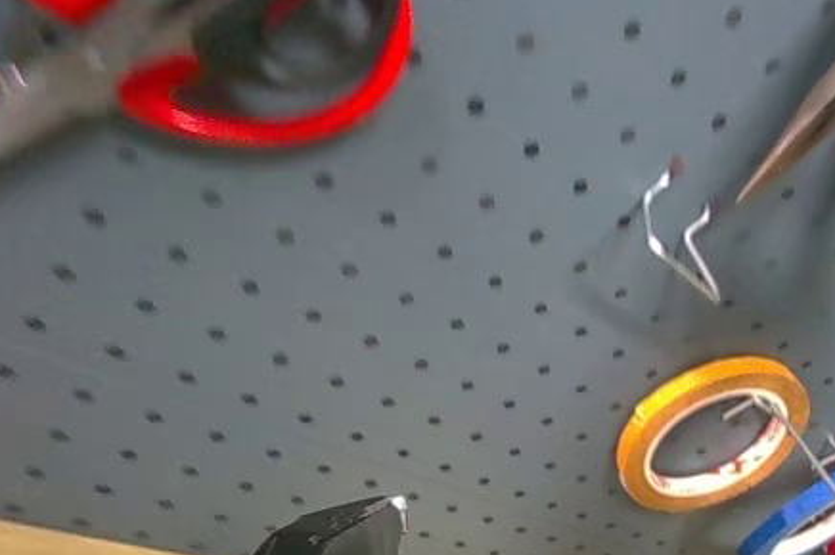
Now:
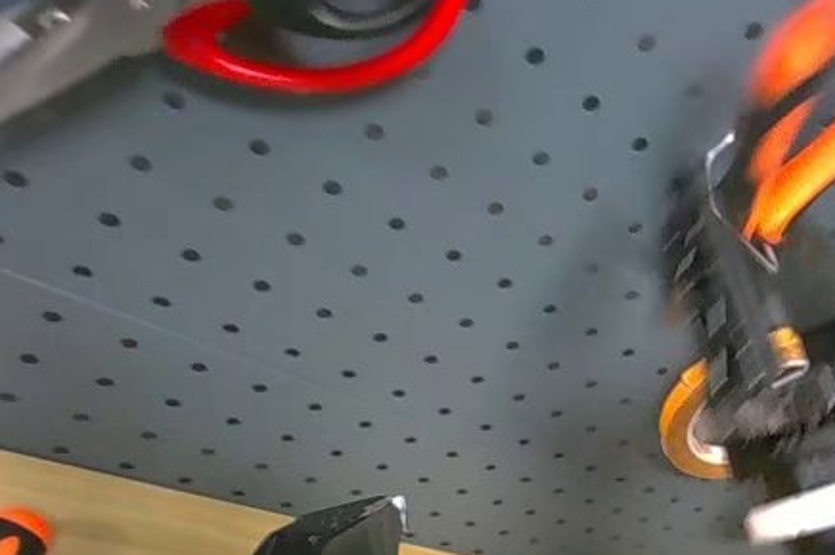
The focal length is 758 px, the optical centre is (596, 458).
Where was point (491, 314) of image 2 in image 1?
[446, 356]
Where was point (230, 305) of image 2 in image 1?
[185, 353]
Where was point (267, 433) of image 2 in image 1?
[225, 482]
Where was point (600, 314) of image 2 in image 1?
[552, 353]
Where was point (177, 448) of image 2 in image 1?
[133, 502]
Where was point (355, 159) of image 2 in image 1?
[306, 208]
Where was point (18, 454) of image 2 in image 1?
out of view
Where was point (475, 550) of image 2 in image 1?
out of view
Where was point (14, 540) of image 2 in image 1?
out of view
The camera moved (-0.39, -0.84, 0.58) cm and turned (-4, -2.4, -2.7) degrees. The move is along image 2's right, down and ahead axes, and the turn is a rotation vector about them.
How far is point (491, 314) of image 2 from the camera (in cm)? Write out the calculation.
In image 1: (446, 356)
Lens distortion: small
Corrected for the turn = (446, 356) rotated by (4, 2.4, 2.7) degrees = (483, 296)
Shift in y = 296 − 314 = -18 px
Pixels from centre = 296 − 458 = -162 px
Depth = (focal length × move down − pixels from centre × move ahead) / shift = (758 × (-0.84) − (-162) × 0.58) / (-18) = (-636.72 − (-93.96)) / (-18) = -542.76 / (-18) = 30.2 cm
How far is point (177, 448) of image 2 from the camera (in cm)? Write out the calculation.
In image 1: (133, 502)
Lens distortion: small
Corrected for the turn = (133, 502) rotated by (4, 2.4, 2.7) degrees = (176, 428)
Shift in y = 428 − 448 = -20 px
Pixels from centre = 428 − 458 = -30 px
Depth = (focal length × move down − pixels from centre × move ahead) / shift = (758 × (-0.84) − (-30) × 0.58) / (-20) = (-636.72 − (-17.4)) / (-20) = -619.32 / (-20) = 31.0 cm
